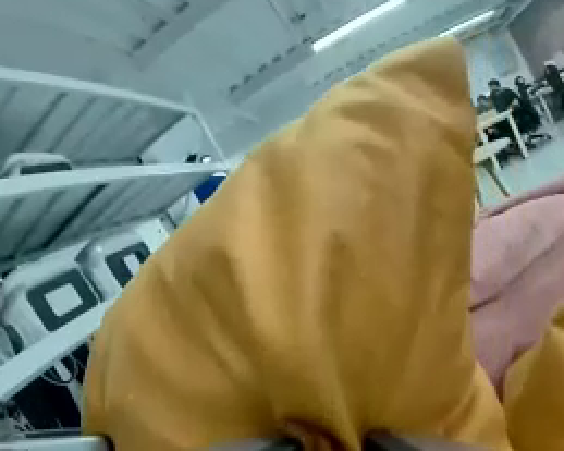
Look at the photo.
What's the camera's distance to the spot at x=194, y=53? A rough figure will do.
3.3 metres
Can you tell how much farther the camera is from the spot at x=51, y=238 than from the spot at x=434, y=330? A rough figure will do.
1.2 metres
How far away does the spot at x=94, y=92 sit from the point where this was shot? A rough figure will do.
1.4 metres
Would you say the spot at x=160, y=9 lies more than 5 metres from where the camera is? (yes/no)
no
